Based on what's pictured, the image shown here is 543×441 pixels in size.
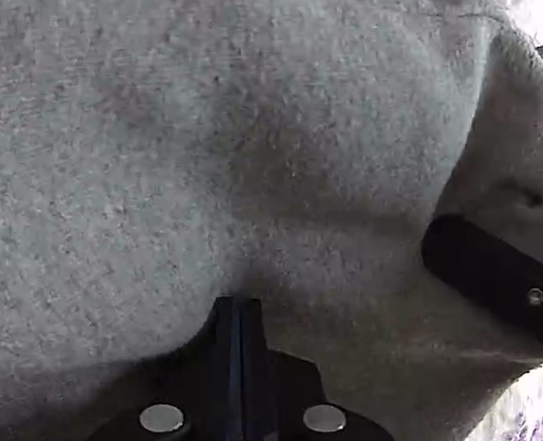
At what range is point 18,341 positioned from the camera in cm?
7.1

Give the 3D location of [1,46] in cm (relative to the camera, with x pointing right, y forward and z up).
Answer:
(-3.7, 6.1, 2.3)

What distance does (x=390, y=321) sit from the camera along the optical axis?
138 mm

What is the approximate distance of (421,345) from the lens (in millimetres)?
139

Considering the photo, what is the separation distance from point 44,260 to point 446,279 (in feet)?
0.370

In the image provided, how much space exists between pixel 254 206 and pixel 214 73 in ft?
0.096

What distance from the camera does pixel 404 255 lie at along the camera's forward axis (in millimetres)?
140

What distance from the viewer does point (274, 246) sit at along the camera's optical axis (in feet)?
0.365

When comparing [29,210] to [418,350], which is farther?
[418,350]

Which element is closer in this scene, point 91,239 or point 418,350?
point 91,239

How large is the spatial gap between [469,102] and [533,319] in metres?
0.062

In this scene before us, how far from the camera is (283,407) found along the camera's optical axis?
0.270 ft

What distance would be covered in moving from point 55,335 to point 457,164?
116 mm

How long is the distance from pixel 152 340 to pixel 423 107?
77 mm

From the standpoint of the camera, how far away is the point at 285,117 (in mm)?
96

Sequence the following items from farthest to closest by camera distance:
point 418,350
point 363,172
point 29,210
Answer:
1. point 418,350
2. point 363,172
3. point 29,210

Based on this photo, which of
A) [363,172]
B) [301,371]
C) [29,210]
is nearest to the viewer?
[29,210]

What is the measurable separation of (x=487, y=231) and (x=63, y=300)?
12.1 cm

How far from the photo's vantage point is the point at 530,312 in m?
0.132

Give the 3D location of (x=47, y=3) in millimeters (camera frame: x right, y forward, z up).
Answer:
(-32, 65, 31)

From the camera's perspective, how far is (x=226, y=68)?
86 mm

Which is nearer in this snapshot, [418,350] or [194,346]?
[194,346]

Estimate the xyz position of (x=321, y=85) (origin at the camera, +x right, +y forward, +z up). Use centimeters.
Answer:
(1.0, 9.7, 2.6)
